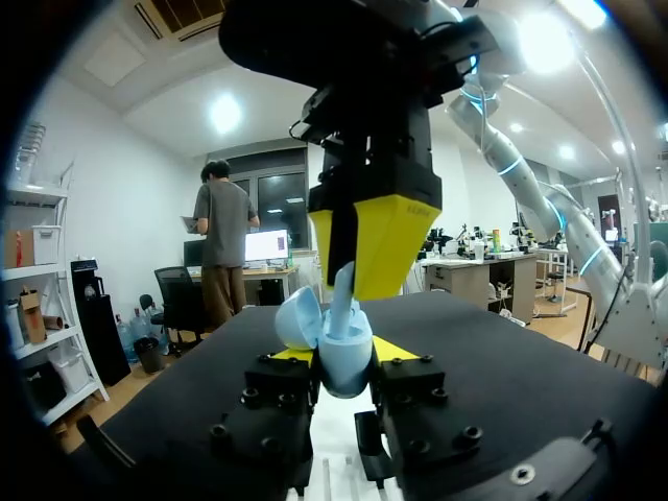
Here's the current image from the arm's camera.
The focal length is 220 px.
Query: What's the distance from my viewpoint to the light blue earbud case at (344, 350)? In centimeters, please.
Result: Approximately 8.3 cm
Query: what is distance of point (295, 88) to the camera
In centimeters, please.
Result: Approximately 173.7 cm
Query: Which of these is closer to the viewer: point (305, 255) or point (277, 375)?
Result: Point (277, 375)
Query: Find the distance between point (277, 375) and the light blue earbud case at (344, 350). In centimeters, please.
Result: Approximately 2.9 cm
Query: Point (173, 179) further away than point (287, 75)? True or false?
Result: True
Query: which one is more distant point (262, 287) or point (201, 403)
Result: Point (262, 287)
